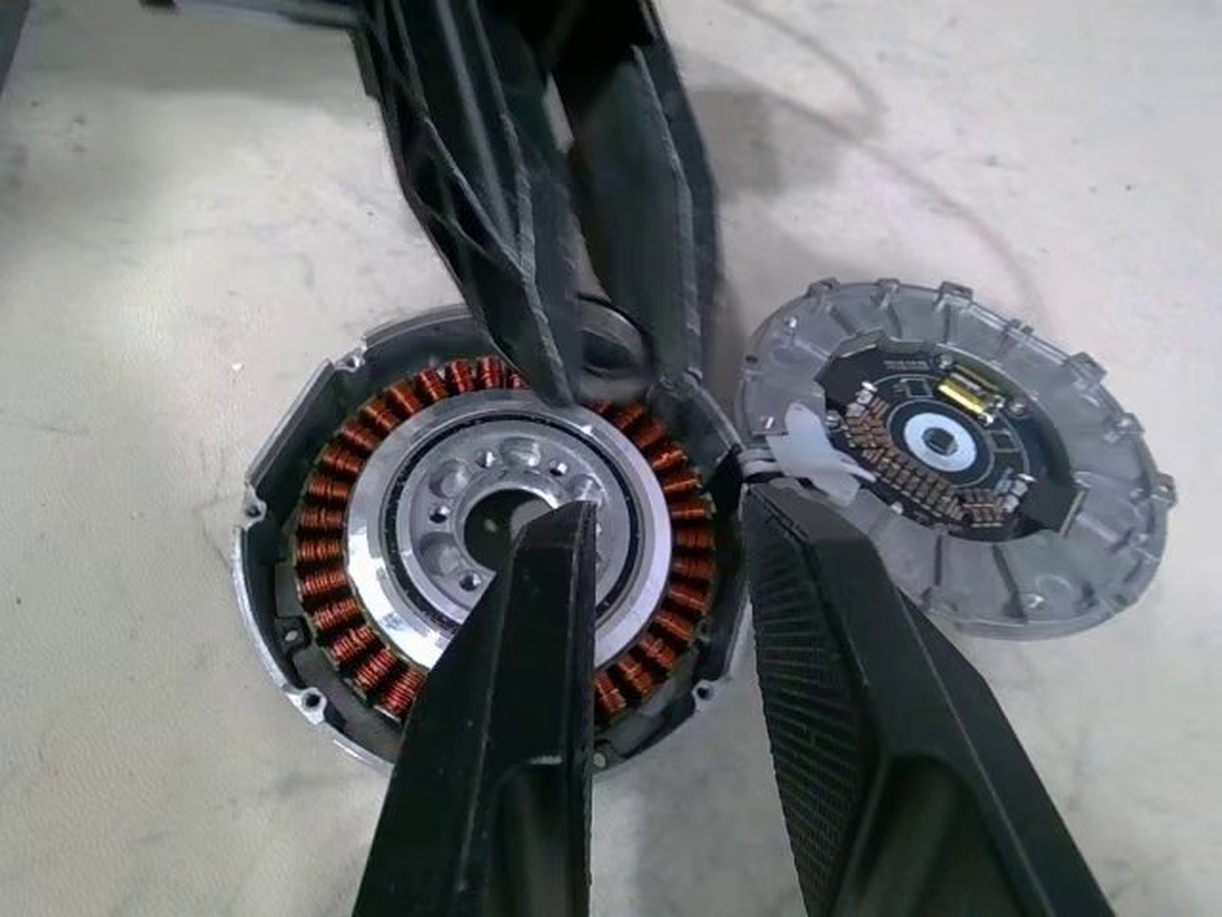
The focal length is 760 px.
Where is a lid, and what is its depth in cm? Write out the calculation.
Location: (1012, 501)
Edges: (790, 302), (1138, 595)
Size in the image = sqrt((1138 - 790)^2 + (595 - 302)^2) = 455 px
Physical size: about 8.9 cm
Distance = focal length * physical size / size in the image = 760 * 8.9 / 455 = 14.9 cm
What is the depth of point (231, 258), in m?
0.179
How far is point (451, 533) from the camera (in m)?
0.138
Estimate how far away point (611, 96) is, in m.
0.122
